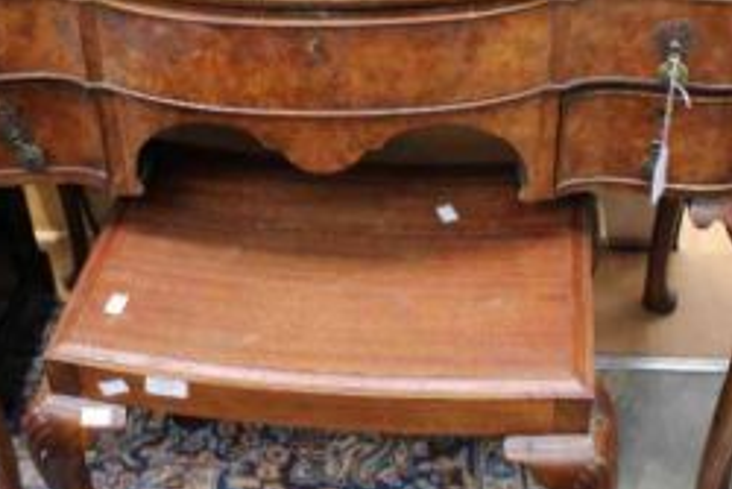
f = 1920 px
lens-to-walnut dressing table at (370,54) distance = 1.87 m.
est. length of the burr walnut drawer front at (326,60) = 0.44 m.
